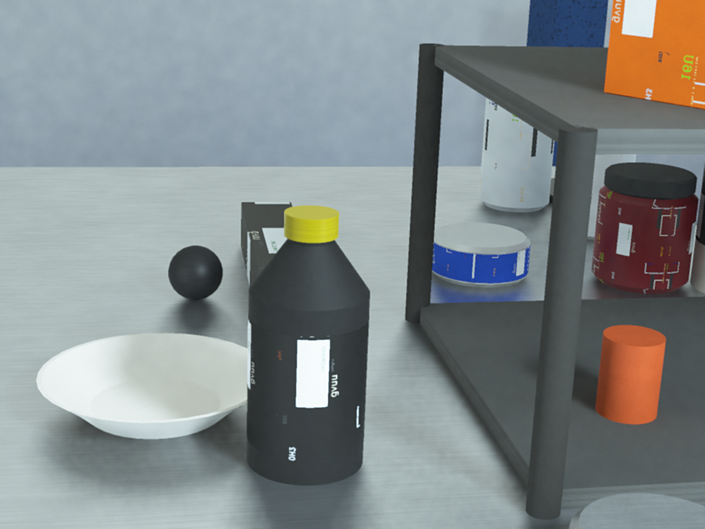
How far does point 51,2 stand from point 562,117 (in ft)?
11.077

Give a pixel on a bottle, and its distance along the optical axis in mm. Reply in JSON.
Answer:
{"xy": [307, 356], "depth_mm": 666}

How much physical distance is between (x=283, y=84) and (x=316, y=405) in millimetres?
3333

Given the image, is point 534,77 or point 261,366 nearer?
point 261,366

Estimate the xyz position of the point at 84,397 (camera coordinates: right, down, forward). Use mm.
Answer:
(-168, 83, 775)

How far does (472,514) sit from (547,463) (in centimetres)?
5.0

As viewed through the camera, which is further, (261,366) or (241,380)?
(241,380)

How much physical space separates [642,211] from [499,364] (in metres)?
0.247

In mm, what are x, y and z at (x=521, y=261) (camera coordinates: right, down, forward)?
(142, -3, 1040)

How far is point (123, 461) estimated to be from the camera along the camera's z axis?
27.93 inches

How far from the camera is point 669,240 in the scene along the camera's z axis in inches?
40.07

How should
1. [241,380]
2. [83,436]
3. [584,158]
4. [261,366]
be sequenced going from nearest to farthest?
[584,158] < [261,366] < [83,436] < [241,380]

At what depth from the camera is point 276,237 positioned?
100.7cm

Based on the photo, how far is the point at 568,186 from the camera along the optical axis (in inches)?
23.95

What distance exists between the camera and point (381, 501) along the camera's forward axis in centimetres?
67.5

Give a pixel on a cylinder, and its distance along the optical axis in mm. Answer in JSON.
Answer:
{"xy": [630, 374], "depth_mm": 744}

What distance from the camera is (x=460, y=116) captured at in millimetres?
4044

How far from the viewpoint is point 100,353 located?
2.676ft

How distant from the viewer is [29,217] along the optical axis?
46.82 inches
